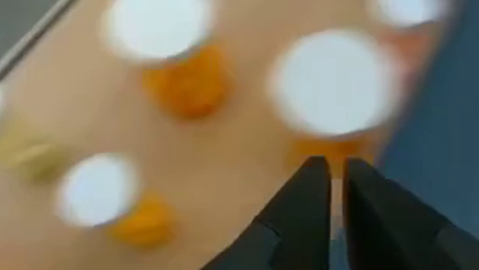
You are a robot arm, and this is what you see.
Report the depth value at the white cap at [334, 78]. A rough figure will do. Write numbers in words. Nineteen centimetres
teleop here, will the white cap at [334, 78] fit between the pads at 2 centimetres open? No
